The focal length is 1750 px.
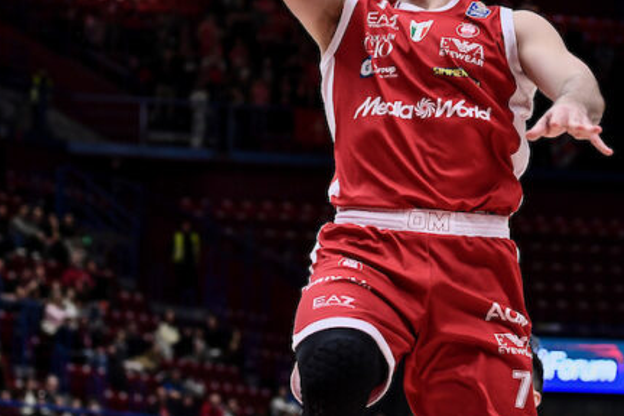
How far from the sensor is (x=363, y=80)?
556 cm

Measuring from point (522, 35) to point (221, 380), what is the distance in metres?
23.1

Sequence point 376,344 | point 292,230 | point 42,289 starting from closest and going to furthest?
point 376,344, point 42,289, point 292,230

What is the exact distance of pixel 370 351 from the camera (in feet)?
16.6

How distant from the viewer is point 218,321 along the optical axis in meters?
30.1

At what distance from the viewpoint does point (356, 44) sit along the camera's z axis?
18.4 ft

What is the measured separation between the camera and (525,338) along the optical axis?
5466 millimetres

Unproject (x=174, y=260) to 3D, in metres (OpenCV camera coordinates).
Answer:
(-2.42, 0.92, 30.80)

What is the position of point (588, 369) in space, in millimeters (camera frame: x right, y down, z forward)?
(4152, 2414, 26273)

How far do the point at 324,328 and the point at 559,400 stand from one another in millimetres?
22226

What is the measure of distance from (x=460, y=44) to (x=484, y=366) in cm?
103

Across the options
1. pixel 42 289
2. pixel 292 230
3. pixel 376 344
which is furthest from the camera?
pixel 292 230

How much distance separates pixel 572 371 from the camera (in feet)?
86.0

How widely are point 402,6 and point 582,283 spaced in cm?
2743

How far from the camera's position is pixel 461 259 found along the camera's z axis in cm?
538

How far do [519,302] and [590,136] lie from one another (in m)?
0.86

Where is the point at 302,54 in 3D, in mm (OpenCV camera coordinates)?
(-186, -3056, 34586)

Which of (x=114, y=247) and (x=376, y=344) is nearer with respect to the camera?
(x=376, y=344)

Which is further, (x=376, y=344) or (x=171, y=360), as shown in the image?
(x=171, y=360)

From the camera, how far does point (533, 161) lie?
32.6 metres

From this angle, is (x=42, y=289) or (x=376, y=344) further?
(x=42, y=289)

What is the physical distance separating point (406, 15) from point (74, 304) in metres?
21.4

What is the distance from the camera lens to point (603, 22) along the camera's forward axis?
37.7 m
